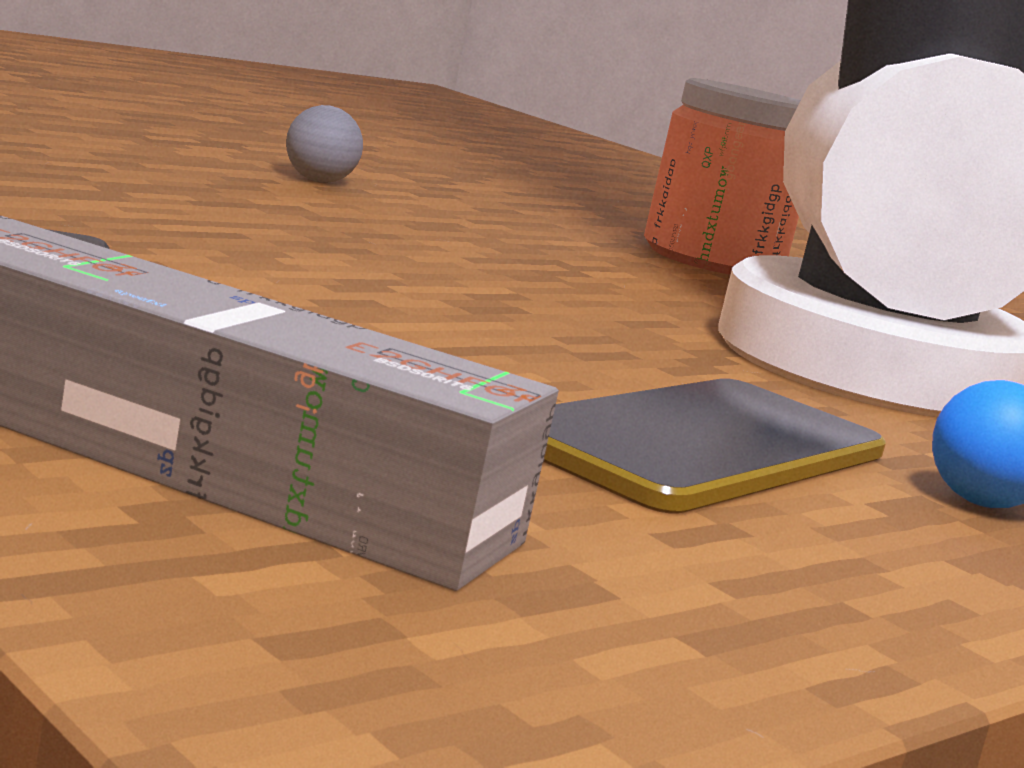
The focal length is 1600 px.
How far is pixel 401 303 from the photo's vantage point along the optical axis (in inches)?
25.82

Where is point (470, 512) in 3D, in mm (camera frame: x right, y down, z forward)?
(-10, 30, 375)

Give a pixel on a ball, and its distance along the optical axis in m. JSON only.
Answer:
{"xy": [983, 444], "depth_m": 0.523}

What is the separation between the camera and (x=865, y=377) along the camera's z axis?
649 mm

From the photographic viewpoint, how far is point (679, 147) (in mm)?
879

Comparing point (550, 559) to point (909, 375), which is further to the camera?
point (909, 375)

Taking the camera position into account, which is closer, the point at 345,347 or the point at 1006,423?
the point at 345,347

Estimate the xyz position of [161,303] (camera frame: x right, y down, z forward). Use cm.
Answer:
(-8.9, -2.1, 40.8)

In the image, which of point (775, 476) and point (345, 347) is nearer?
point (345, 347)

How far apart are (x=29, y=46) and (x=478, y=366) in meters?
0.919

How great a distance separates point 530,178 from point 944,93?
0.487 metres

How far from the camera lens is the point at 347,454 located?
385 millimetres

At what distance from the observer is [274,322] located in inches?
16.24

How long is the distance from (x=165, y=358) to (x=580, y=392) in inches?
8.32

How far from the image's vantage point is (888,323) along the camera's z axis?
645mm

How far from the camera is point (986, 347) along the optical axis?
651mm

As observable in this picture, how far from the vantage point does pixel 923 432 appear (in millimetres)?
627
